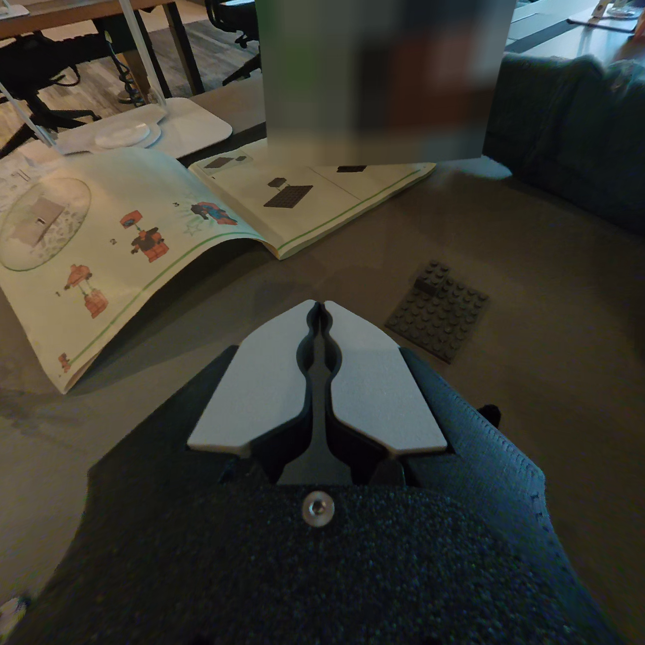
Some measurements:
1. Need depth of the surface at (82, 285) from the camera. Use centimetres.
That's 18.0 cm.
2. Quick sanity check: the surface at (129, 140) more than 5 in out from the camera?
yes
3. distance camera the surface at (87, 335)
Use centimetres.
Roughly 16.9 cm.
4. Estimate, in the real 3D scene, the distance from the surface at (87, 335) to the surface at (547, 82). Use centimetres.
approx 38.9 cm
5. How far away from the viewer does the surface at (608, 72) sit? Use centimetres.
The depth is 20.2 cm.
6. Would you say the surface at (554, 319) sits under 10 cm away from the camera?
no
